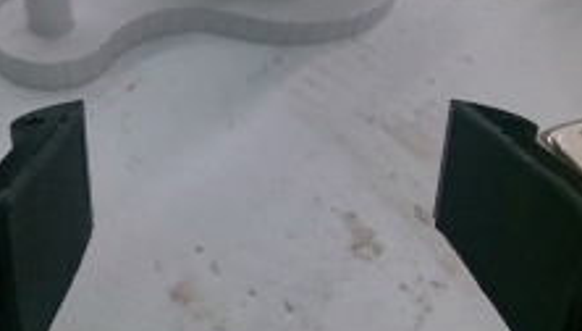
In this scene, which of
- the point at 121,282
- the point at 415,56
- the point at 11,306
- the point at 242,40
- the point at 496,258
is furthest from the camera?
the point at 415,56

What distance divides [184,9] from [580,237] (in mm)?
227

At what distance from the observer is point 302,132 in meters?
0.26

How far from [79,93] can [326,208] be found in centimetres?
11.8

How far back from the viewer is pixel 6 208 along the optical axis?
69 millimetres

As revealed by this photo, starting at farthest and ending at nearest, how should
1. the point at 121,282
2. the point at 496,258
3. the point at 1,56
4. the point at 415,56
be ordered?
the point at 415,56
the point at 1,56
the point at 121,282
the point at 496,258

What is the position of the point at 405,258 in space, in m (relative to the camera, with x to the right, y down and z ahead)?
(0.044, 0.036, 0.234)

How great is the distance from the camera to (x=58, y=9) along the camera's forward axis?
9.14 inches

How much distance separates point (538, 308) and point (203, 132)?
0.18 m

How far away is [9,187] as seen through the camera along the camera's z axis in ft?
0.23

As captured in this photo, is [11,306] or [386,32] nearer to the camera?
[11,306]

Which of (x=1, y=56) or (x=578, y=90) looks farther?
(x=578, y=90)

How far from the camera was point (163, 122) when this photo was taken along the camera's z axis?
243mm

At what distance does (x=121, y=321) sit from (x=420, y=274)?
11.5 centimetres

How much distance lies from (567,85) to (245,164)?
192 mm

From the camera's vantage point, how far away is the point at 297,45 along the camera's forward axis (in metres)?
0.29

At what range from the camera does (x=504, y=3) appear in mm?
360

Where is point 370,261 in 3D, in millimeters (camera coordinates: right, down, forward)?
(30, 37, 229)

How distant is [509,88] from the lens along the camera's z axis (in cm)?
31.3

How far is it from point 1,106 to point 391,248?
0.563 ft

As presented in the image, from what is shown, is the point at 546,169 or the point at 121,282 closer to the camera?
the point at 546,169

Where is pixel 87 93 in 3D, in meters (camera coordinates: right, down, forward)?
(-0.090, -0.032, 0.242)

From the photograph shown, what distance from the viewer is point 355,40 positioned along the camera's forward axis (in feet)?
1.00
